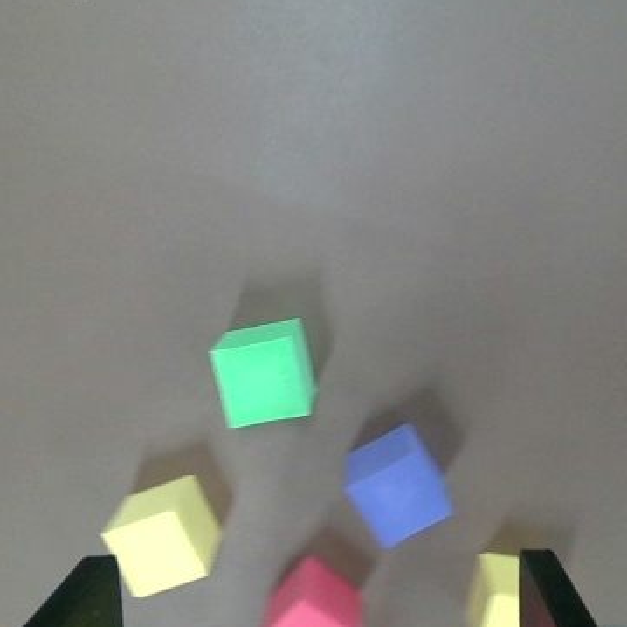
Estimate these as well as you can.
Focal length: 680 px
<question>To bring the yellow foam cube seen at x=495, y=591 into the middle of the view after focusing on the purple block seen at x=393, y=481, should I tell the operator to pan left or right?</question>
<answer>right</answer>
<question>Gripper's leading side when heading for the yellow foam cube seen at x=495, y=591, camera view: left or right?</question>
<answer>right</answer>
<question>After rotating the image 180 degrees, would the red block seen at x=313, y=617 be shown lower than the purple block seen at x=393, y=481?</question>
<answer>no</answer>
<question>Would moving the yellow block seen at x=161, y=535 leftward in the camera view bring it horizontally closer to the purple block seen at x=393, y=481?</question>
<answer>no</answer>
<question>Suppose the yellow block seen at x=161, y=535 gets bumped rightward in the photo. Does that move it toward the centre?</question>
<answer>yes</answer>
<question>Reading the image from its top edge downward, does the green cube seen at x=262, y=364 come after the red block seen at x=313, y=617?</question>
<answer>no</answer>
